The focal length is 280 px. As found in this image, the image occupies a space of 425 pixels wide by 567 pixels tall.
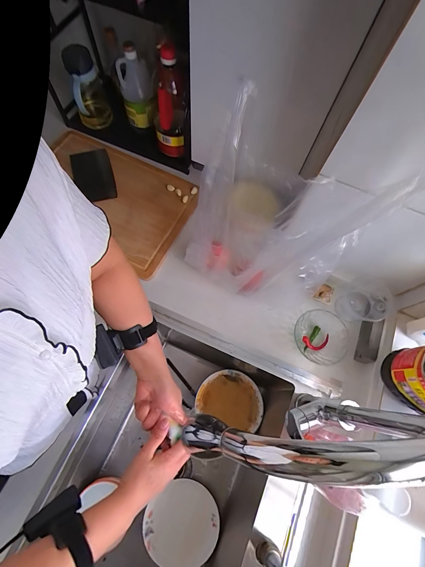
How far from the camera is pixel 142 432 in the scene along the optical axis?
0.744m

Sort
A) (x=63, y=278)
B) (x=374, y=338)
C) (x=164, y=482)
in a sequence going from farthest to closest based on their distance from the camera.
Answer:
(x=374, y=338), (x=164, y=482), (x=63, y=278)

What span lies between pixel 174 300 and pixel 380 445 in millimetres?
513

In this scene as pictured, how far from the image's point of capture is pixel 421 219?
0.461 m

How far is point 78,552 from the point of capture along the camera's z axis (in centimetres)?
34.2

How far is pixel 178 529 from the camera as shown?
0.666m

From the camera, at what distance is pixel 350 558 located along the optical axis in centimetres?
48.8

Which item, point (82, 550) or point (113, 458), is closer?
point (82, 550)

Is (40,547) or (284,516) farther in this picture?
(284,516)

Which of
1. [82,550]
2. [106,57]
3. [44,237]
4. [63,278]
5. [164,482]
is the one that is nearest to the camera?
[44,237]

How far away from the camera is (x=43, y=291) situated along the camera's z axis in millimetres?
272

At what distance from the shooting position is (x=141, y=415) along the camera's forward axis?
18.62 inches

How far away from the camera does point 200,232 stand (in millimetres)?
484

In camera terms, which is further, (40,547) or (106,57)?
(106,57)

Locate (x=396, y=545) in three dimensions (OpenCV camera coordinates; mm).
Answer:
(325, 463, 491)

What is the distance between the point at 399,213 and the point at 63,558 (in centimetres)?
68.3

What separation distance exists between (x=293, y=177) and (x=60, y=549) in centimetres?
57.8

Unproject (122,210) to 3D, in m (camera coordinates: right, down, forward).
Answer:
(-0.229, -0.186, 0.707)

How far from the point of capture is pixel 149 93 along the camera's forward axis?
69.8 cm

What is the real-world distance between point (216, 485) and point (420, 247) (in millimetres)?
710

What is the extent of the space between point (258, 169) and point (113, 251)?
26.1 cm

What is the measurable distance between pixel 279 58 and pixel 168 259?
0.505 m

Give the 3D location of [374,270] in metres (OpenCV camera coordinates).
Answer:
(0.351, -0.028, 0.601)
